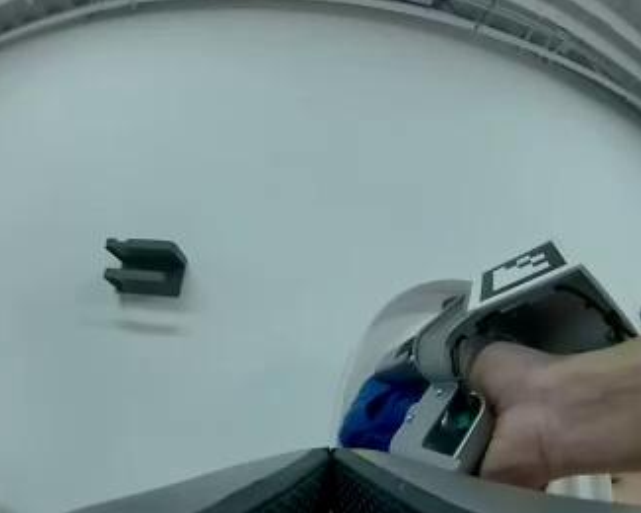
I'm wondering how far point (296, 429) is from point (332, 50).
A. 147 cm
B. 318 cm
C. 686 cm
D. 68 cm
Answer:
A
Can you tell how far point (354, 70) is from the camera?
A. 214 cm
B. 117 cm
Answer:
B
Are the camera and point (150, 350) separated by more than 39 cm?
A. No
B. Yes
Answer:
B
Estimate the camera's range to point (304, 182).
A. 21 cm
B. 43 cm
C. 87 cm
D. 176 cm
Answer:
C
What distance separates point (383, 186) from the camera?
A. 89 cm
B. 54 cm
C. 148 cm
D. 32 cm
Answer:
A
